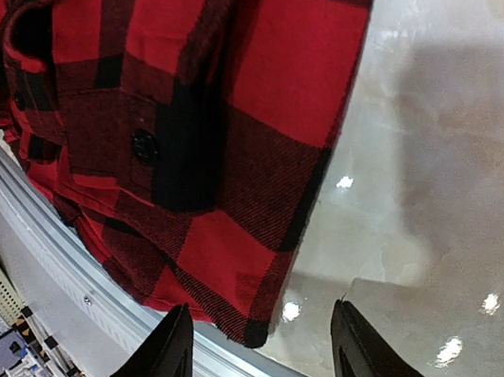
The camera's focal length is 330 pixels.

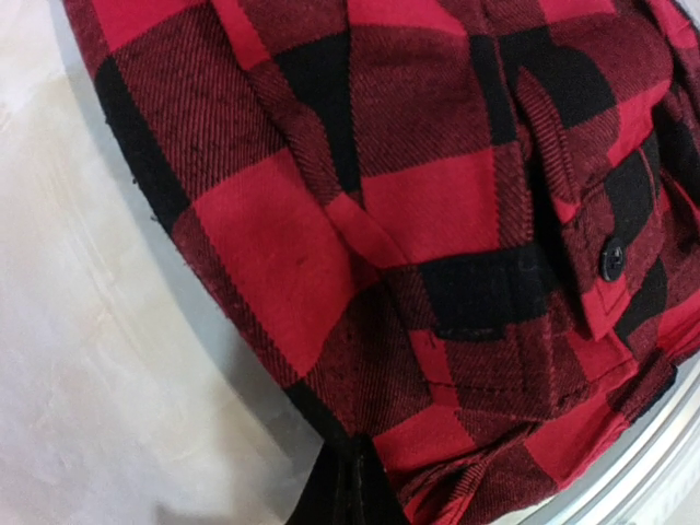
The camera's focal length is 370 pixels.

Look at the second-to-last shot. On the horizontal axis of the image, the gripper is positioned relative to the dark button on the right.
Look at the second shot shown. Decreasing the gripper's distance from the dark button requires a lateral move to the right.
